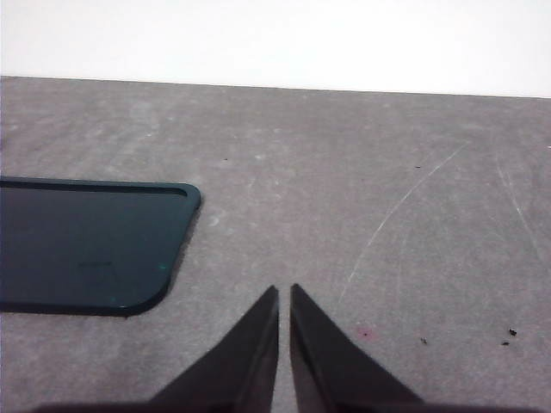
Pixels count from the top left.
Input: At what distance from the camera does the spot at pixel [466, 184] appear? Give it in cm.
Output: 42.7
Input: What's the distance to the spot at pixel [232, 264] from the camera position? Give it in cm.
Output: 30.5
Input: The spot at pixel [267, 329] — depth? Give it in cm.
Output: 9.3
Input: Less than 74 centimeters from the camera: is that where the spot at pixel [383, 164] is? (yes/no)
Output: yes
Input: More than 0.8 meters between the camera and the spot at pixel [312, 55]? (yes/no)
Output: no
